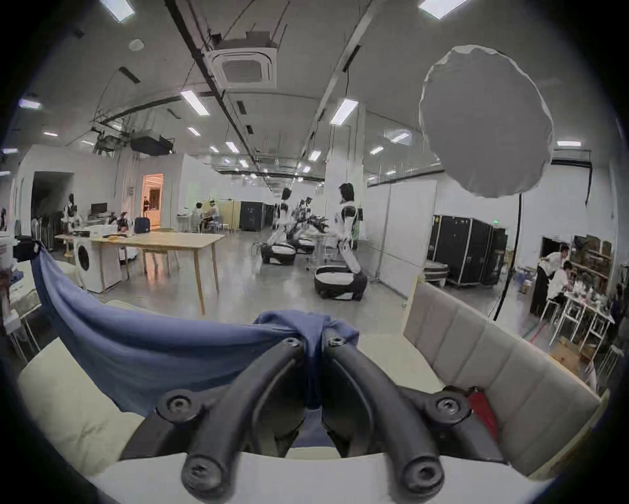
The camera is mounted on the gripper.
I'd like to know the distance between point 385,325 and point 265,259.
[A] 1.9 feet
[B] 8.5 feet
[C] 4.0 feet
[B] 8.5 feet
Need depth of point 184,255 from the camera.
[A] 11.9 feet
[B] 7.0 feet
[A] 11.9 feet
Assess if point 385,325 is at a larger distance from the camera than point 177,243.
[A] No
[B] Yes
[B] Yes
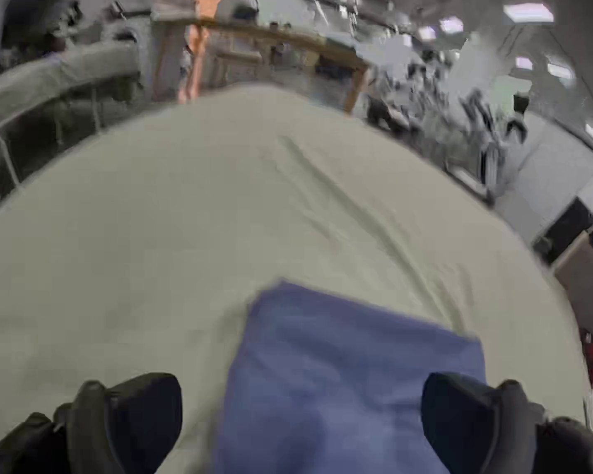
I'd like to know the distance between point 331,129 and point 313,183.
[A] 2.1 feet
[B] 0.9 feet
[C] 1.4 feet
[C] 1.4 feet
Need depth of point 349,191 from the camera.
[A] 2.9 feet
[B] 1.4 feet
[B] 1.4 feet
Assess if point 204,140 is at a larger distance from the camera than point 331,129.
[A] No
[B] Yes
[A] No
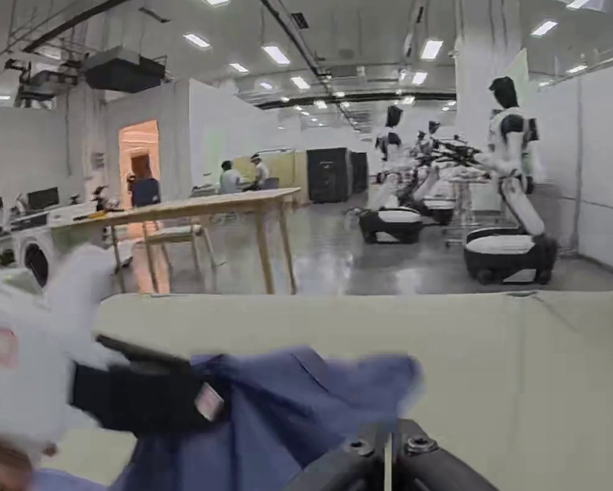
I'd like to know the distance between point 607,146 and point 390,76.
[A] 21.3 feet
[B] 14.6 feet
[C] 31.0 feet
[A] 21.3 feet
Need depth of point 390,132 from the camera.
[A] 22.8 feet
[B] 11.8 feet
[B] 11.8 feet
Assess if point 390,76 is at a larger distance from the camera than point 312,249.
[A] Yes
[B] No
[A] Yes
